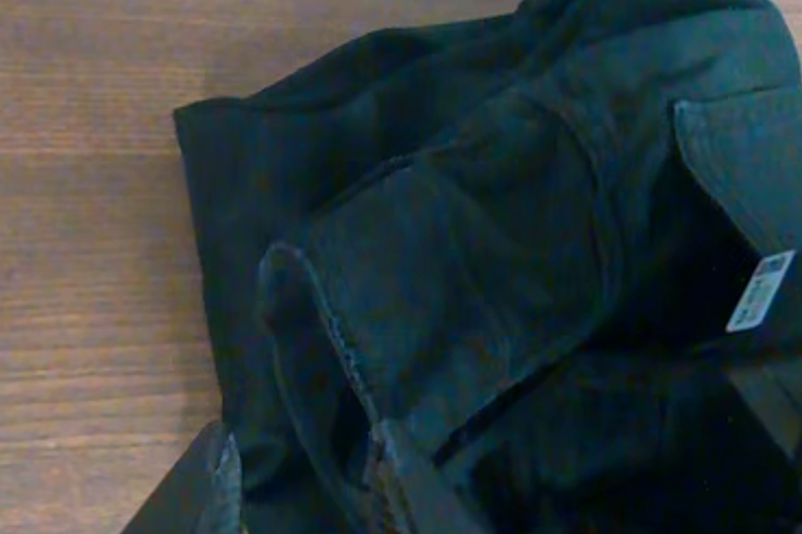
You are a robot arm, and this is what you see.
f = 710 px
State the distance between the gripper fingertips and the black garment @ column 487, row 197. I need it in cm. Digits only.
11.4

